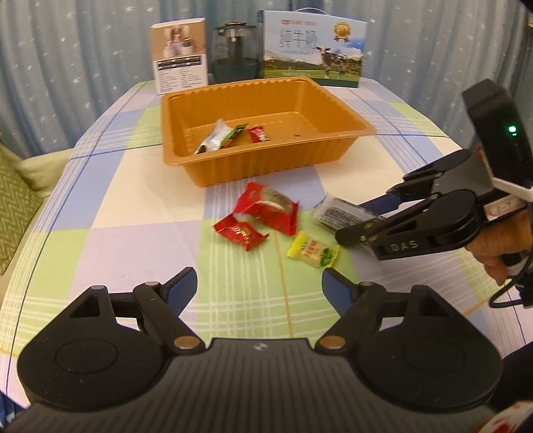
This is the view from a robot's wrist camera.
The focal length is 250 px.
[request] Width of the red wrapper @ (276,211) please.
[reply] Around 3.6 centimetres
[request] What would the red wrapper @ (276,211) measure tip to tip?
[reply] Around 6.2 centimetres
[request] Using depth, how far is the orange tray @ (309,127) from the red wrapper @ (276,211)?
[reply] Around 23.8 centimetres
